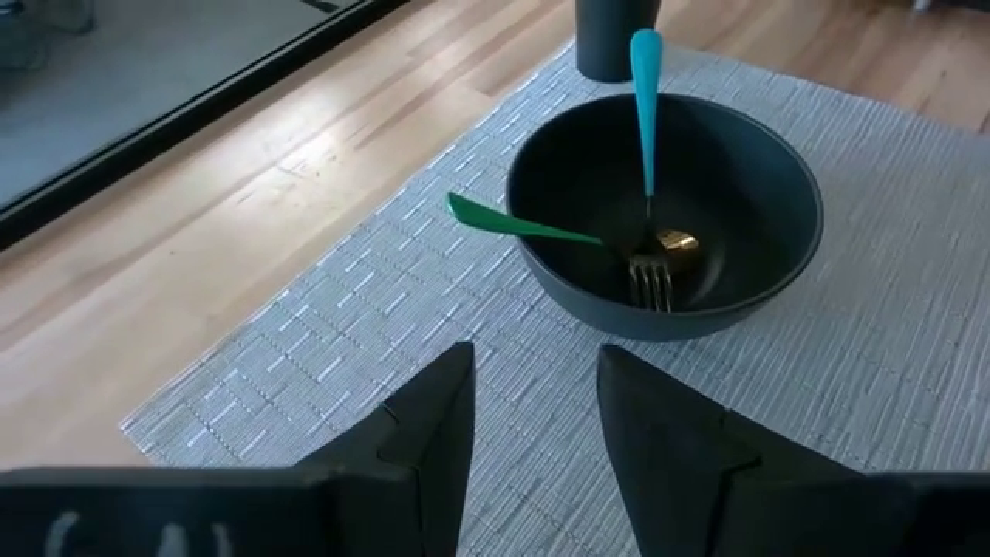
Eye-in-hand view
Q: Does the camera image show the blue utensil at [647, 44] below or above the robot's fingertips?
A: The blue utensil at [647, 44] appears above the robot's fingertips in the camera image.
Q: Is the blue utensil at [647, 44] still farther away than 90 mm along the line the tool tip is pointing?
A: Yes.
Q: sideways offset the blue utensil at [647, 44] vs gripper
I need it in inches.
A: 2.9 in to the right or so.
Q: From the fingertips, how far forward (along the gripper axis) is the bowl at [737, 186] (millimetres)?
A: About 191 mm.
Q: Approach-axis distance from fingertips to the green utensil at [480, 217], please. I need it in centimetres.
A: 12.1 cm more.
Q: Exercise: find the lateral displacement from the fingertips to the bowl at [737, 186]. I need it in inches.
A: About 4.9 in to the right.
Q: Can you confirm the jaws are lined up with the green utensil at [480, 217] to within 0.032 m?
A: Yes.
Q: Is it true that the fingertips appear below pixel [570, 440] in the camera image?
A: No.
